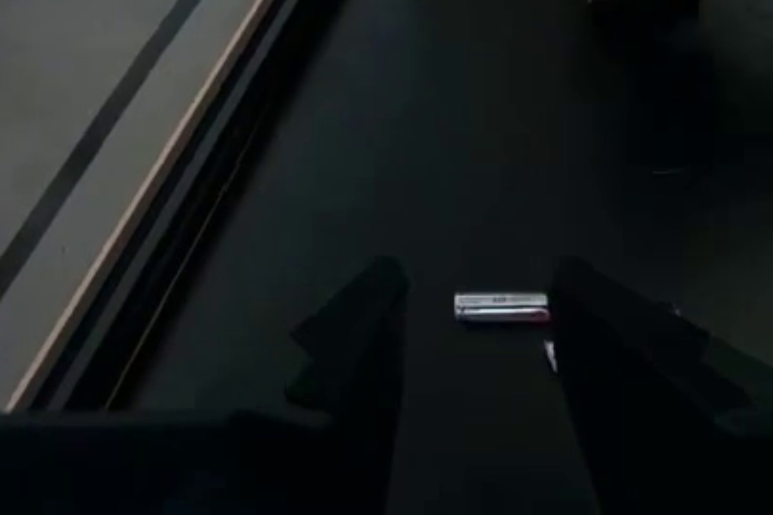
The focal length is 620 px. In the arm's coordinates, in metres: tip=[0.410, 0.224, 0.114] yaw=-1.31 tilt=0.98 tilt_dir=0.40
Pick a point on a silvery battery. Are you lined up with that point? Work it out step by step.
Silvery battery: at (502, 304)
Going straight down, the gripper lands at: (513, 429)
Error right in the image ≈ 0.001 m
Error up in the image ≈ 0.037 m
Image right, in the arm's axes = (cos(yaw), sin(yaw)) = (cos(-1.31), sin(-1.31)) = (0.258, -0.966)
Image up, in the arm's axes = (-sin(yaw), cos(yaw)) = (0.966, 0.258)
Move = error right · image right + error up · image up = 0.001 · (0.258, -0.966) + 0.037 · (0.966, 0.258) = (0.036, 0.009) m
Goal = tip + move = (0.410, 0.224) + (0.036, 0.009) = (0.446, 0.233) m
Distance to move = √(0.036² + 0.009²) = 0.037 m
Lined up (within 0.02 m)? 0.037 ≥ 0.02, so no
